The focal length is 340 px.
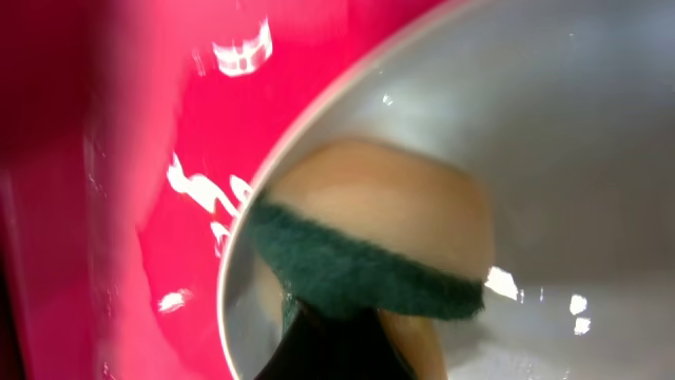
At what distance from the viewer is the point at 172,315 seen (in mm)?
119

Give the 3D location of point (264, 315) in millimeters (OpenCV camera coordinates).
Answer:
(-24, 40, 109)

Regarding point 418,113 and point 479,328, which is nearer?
point 418,113

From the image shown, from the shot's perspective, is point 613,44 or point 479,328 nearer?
point 613,44

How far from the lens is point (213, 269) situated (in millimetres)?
106

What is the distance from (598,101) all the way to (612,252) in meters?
0.042

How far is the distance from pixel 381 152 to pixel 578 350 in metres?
0.088

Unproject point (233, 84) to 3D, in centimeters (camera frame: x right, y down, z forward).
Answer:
(-2.5, -2.5, 8.0)

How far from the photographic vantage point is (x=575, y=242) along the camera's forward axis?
9.0 centimetres

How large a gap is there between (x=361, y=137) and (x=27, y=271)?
0.328 feet

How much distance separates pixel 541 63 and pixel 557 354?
0.288 feet

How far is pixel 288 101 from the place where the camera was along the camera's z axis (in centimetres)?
8.0

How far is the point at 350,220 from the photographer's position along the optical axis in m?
0.084

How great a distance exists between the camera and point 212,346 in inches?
4.93

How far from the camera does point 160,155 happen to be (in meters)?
0.091

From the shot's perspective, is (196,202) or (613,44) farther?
(196,202)

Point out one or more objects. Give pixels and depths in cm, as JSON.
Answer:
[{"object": "plate", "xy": [548, 137], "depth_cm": 7.8}, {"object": "red tray", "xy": [148, 181], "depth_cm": 9.5}]

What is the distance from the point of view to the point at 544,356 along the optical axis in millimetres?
106
